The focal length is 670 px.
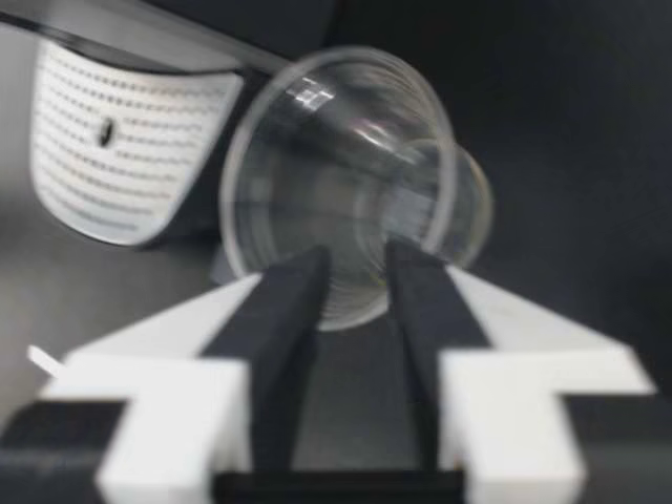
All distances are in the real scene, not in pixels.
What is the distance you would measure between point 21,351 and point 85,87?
186 mm

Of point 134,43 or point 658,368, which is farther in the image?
point 134,43

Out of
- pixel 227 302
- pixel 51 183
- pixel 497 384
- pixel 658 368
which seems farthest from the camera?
pixel 51 183

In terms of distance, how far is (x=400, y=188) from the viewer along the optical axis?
0.279 m

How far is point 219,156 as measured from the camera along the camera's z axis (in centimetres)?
32.1

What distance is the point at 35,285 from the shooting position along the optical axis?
44.5 cm

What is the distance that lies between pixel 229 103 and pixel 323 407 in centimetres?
14.5

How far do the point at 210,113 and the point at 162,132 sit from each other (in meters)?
0.034

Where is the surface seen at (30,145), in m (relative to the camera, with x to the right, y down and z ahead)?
(-0.212, -0.082, 0.468)

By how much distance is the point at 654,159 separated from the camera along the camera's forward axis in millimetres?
221

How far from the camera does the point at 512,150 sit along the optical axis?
0.826ft

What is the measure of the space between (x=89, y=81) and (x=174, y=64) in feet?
0.280

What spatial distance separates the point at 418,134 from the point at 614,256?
0.089 metres

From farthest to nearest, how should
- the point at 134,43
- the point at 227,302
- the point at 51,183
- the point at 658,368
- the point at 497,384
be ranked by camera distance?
the point at 51,183 > the point at 134,43 > the point at 658,368 > the point at 227,302 > the point at 497,384

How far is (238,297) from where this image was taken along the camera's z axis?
9.0 centimetres

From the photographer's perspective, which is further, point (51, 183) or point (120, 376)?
point (51, 183)

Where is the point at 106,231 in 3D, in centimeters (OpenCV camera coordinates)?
(-11.9, -1.6, 35.1)

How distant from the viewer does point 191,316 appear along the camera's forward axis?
8.3 cm

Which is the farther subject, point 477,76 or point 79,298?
point 79,298

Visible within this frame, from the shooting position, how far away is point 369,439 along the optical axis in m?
0.276

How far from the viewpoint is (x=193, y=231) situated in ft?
1.154

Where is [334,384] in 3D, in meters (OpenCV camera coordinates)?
(0.001, 0.053, 0.289)

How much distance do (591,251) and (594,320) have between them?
0.024 m
